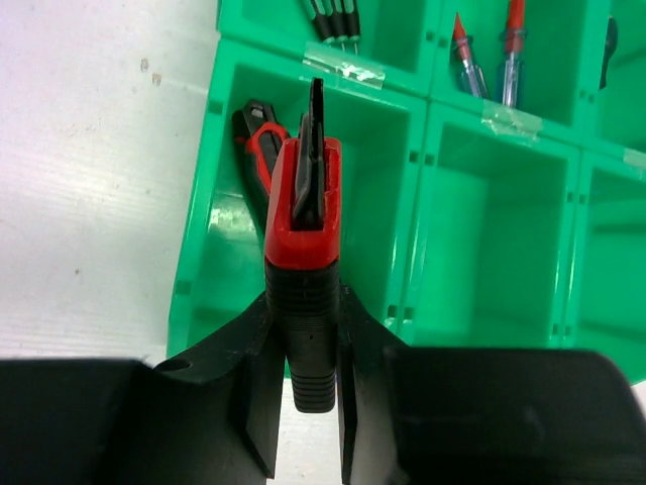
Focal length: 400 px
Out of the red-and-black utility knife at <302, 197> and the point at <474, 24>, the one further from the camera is the point at <474, 24>.
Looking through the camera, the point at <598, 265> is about 0.350 m away.
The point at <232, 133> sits 0.258 m from the camera.
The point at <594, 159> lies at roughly 0.265 m from the camera.
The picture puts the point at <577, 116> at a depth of 0.261 m.
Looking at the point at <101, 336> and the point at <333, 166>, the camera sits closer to the point at <333, 166>.
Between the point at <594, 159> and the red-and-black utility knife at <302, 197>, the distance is 0.263 m.
